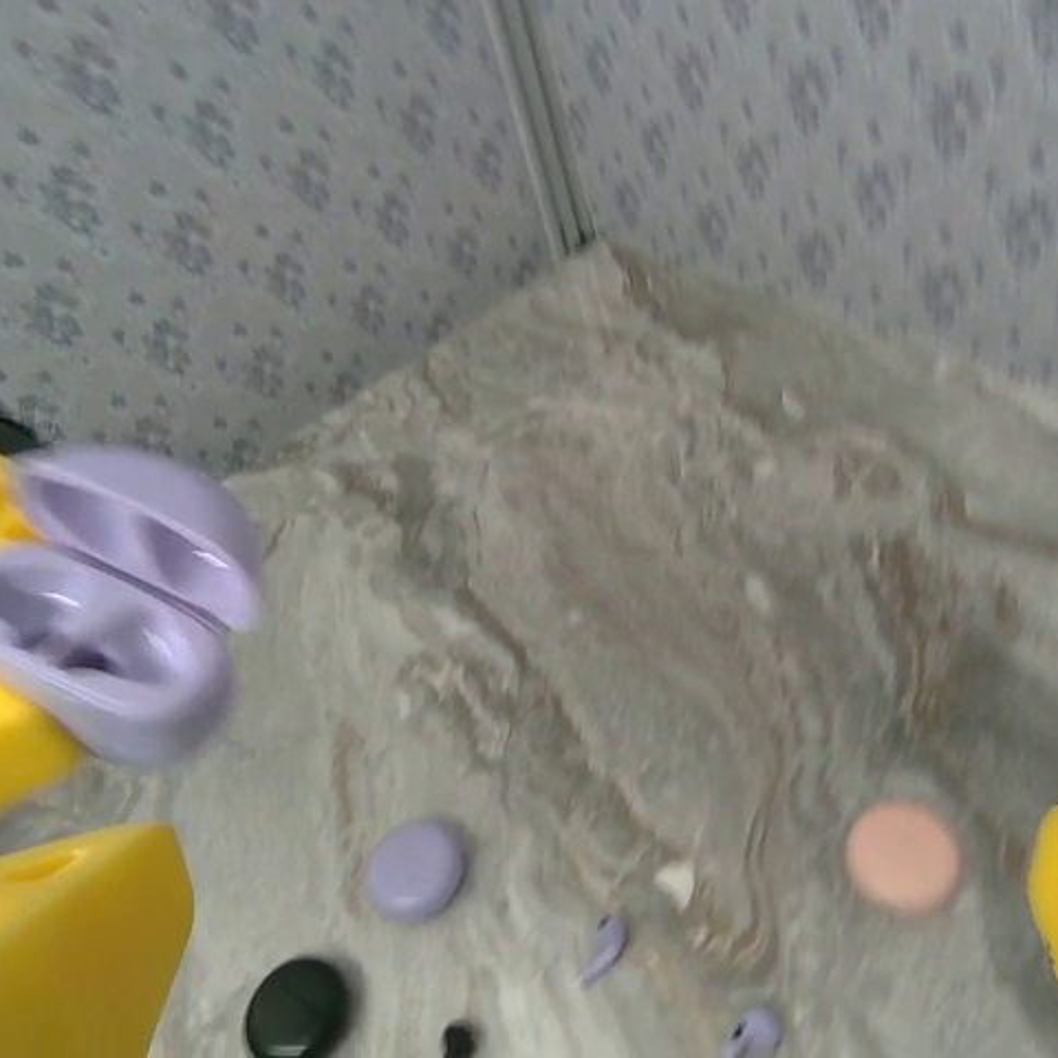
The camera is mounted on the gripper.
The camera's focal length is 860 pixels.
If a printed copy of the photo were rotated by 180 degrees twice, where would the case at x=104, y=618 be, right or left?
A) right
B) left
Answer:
B
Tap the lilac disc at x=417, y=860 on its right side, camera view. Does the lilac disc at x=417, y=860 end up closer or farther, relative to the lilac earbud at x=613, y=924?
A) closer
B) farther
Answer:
B
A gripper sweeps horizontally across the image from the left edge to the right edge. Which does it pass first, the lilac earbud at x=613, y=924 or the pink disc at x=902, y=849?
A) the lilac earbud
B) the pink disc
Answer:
A
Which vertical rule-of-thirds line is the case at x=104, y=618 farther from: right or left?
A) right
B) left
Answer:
A
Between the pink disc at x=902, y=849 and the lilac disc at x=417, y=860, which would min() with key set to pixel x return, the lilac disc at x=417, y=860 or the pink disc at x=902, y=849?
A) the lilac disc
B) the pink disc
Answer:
A
